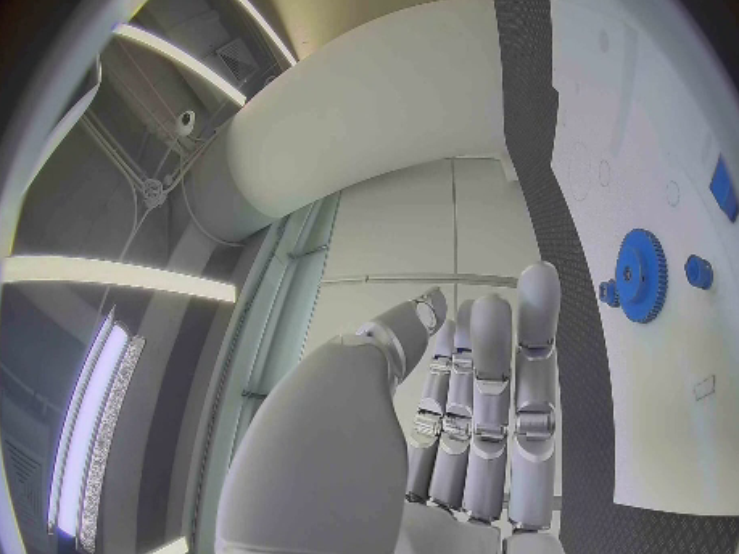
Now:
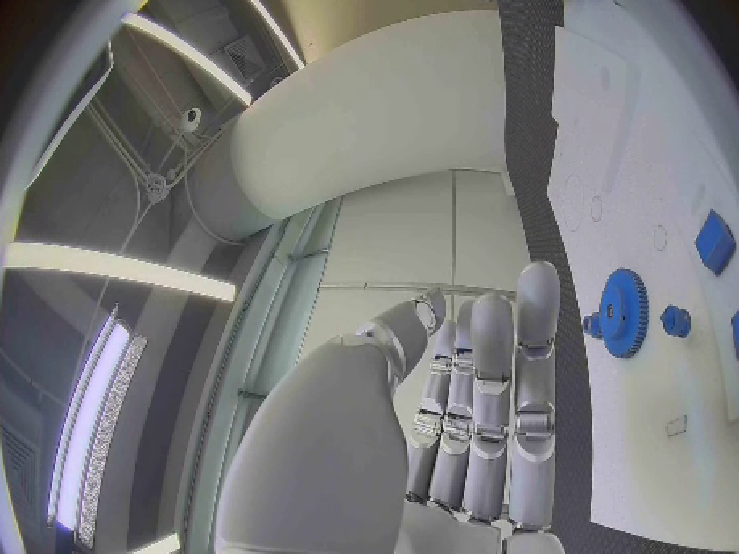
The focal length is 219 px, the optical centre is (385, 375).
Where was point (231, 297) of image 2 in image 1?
[232, 298]
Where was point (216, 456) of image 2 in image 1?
[222, 458]
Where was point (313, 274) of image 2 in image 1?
[313, 271]
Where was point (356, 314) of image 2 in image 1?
[358, 309]
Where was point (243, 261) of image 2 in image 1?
[243, 262]
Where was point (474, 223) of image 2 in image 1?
[474, 210]
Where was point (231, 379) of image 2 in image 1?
[234, 380]
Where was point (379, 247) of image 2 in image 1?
[379, 239]
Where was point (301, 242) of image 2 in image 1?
[301, 239]
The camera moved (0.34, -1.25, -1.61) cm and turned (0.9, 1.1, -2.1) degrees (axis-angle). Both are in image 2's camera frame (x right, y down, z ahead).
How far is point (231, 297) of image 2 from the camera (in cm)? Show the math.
In image 1: (232, 298)
Lens distortion: too large to triangulate
Depth ~ 122.5 cm
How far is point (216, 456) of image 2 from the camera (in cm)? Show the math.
In image 1: (222, 458)
Lens distortion: too large to triangulate
Depth ~ 136.9 cm
